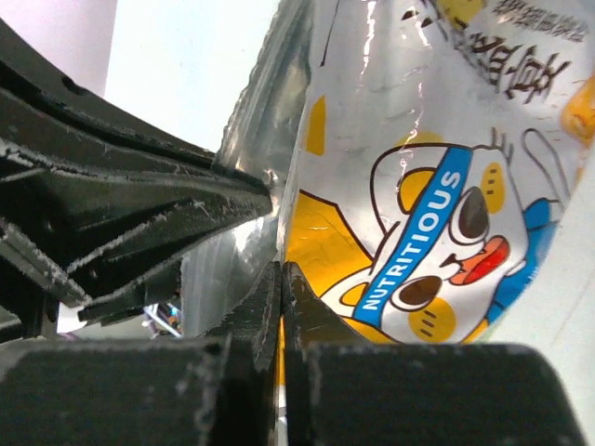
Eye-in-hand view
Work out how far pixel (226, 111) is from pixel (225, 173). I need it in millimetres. approx 364 millimetres
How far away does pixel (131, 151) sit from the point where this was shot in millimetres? About 126 millimetres.
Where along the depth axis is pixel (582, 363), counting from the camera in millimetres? 313 millimetres or so.
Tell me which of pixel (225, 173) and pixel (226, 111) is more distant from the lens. pixel (226, 111)
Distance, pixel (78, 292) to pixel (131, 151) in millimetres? About 55 millimetres.
